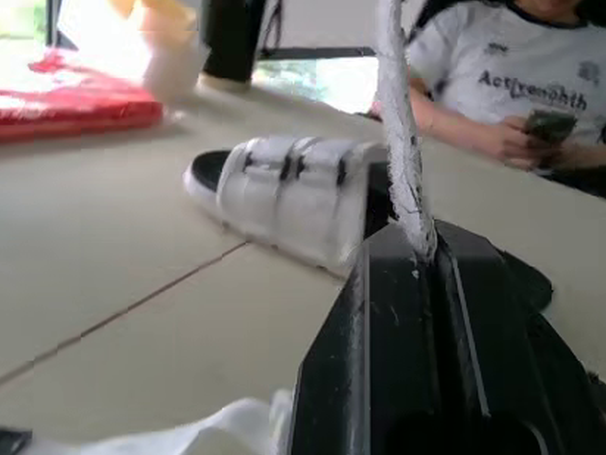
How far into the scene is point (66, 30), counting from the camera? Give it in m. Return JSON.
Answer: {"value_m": 0.539}
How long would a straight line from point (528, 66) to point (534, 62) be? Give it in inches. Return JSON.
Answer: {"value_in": 0.6}
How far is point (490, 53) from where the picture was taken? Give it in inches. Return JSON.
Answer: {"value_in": 44.7}
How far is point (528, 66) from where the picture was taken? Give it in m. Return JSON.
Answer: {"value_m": 1.104}
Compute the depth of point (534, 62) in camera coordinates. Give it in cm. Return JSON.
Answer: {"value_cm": 110.3}
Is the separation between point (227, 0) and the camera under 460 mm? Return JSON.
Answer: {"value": false}
